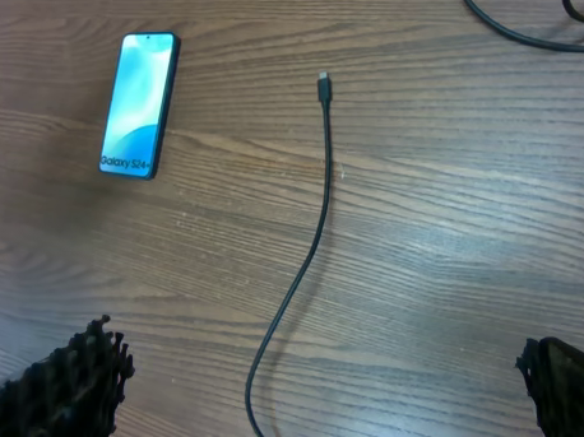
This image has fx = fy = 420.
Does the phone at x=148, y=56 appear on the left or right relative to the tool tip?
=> Left.
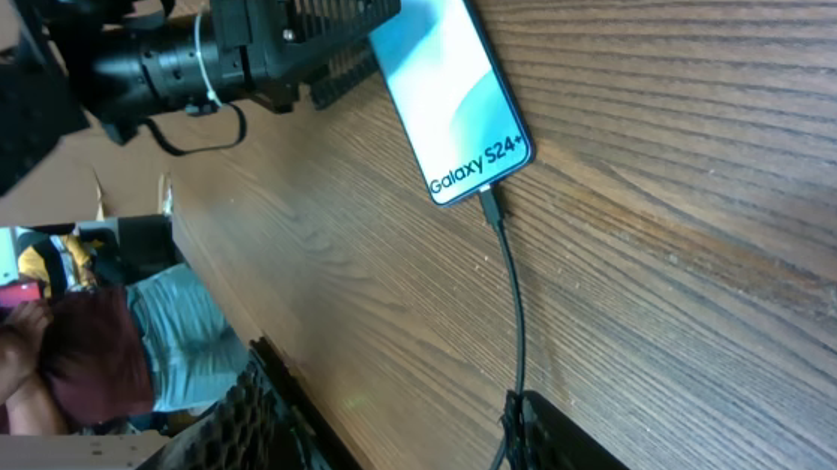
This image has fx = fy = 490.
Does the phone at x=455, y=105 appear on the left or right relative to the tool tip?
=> Right.
